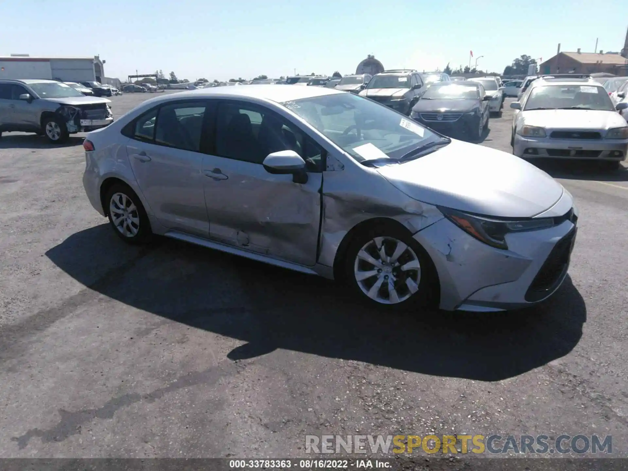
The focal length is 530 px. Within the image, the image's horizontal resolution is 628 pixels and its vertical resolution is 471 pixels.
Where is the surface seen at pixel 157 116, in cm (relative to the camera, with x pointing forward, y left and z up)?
(520, 153, 116)

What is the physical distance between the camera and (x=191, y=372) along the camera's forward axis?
3400mm

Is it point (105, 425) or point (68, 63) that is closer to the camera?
point (105, 425)

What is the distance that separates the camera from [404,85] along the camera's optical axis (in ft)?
61.4

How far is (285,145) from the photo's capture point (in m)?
4.34

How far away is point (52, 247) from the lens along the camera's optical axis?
5.82 meters

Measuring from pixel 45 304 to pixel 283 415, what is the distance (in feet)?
8.48

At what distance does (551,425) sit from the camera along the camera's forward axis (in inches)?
111

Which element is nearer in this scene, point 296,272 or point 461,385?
point 461,385

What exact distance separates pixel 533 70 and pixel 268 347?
5794cm

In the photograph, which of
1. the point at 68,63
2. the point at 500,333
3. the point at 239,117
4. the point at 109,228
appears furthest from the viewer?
the point at 68,63

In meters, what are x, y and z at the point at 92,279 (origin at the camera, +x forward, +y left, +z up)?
(4.93, 2.06, -0.41)

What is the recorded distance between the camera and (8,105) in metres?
15.2

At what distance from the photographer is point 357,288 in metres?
4.10

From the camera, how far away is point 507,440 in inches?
107

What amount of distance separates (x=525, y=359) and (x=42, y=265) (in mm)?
4500

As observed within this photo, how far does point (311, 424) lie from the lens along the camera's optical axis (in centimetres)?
288

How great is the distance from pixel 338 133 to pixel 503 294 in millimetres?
1800

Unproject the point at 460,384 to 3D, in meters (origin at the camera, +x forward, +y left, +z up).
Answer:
(3.19, -0.88, -0.89)

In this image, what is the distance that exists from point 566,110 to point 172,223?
27.1 ft

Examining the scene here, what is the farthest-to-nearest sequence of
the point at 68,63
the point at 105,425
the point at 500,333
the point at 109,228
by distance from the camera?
the point at 68,63, the point at 109,228, the point at 500,333, the point at 105,425

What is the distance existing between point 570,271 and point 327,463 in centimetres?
317
